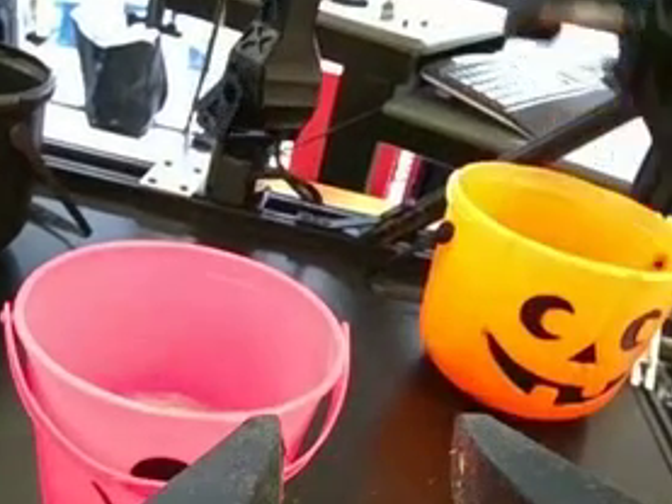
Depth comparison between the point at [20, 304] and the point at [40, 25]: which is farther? point at [40, 25]
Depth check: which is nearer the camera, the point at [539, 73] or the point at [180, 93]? point at [539, 73]
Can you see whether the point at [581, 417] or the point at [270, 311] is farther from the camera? point at [581, 417]
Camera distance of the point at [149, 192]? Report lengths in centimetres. 71.9
